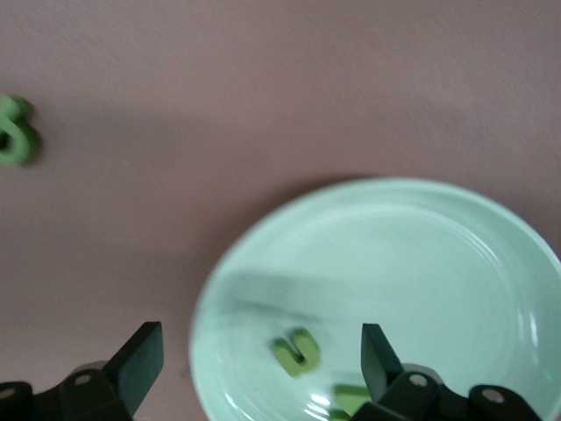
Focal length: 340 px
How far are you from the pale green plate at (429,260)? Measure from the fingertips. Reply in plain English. The Euclidean distance from the gripper fingertips to the pale green plate is 99 millimetres.
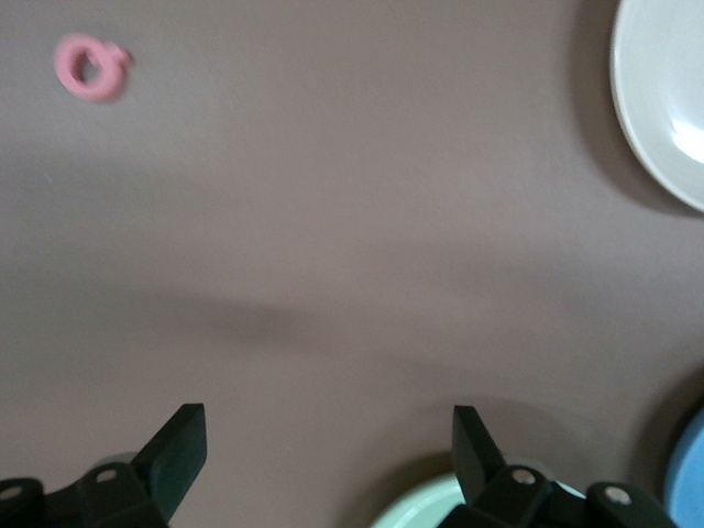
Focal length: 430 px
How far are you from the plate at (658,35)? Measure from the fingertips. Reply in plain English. The Euclidean distance from the gripper fingertips to the plate at (658,35) is 279 millimetres.
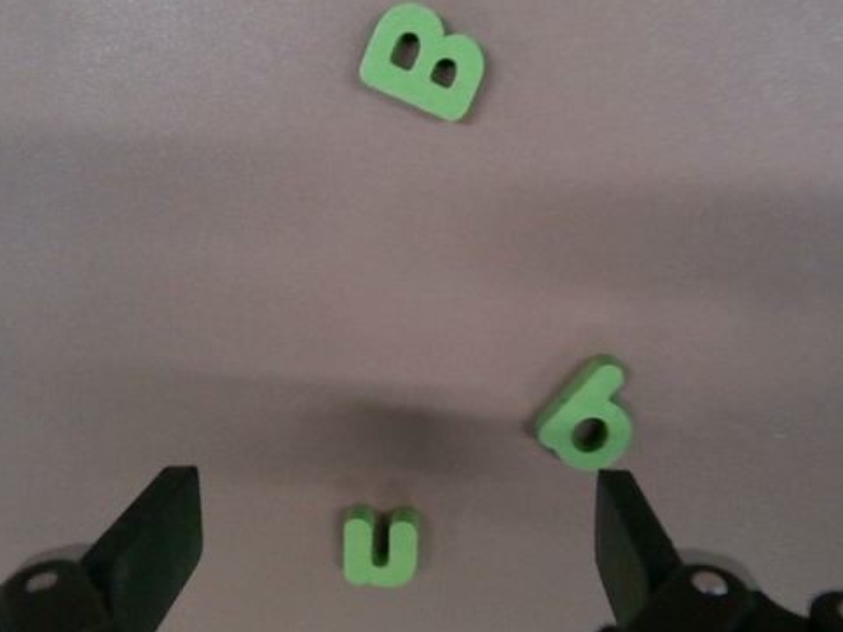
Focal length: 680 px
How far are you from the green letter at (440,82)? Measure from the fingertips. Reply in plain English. The Euclidean distance from the gripper fingertips to the green letter at (440,82) is 112 millimetres.
